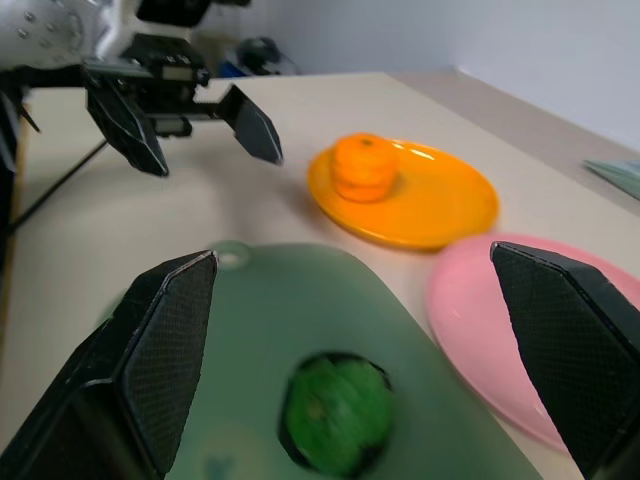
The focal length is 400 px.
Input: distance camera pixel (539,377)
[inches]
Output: 3.2 inches
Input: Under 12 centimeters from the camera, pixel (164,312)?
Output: yes
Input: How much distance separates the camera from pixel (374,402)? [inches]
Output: 7.5 inches
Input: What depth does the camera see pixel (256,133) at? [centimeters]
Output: 30.5 centimeters
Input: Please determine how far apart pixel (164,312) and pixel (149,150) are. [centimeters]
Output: 16.9 centimeters
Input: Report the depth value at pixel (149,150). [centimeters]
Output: 21.4 centimeters
